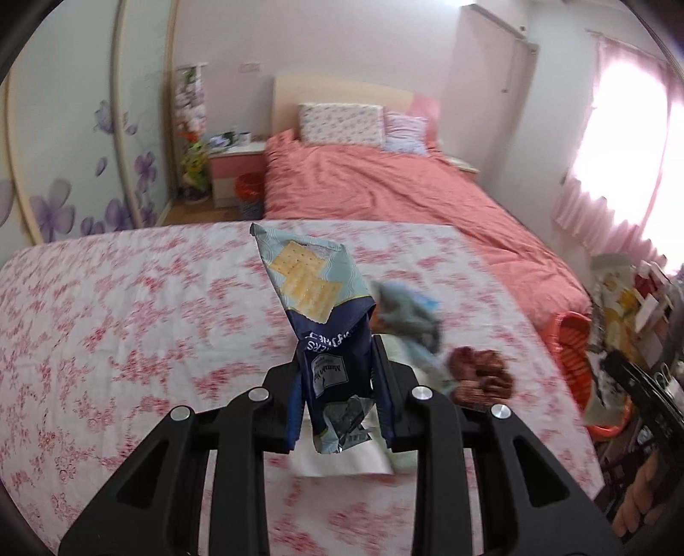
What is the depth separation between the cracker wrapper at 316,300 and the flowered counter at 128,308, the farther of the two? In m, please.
0.16

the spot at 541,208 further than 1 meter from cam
Yes

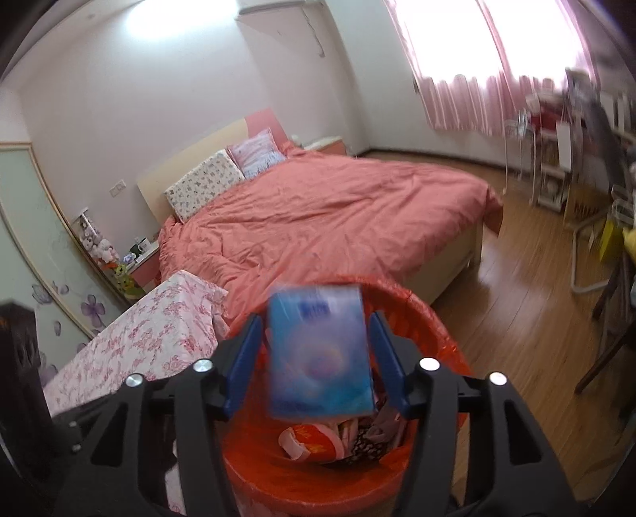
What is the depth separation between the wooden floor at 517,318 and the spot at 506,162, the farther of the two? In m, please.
0.60

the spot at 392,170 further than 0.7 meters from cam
Yes

